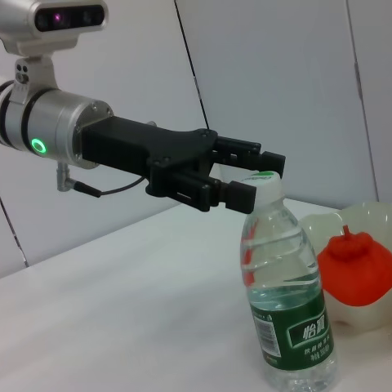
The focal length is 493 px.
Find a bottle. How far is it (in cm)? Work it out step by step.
Position in the image: (291, 311)
Edge pixels: (247, 290), (319, 276)
Span in the image = sqrt((319 - 247)^2 + (290 - 276)^2) = 73 px
True span ≈ 5.7 cm
Distance = focal length * true span / span in the image = 493 * 5.7 / 73 = 38.5 cm
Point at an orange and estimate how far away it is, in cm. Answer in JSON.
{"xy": [358, 266], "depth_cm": 46.7}
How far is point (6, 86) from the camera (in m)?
0.39
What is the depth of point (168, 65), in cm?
93.1
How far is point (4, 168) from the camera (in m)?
0.81
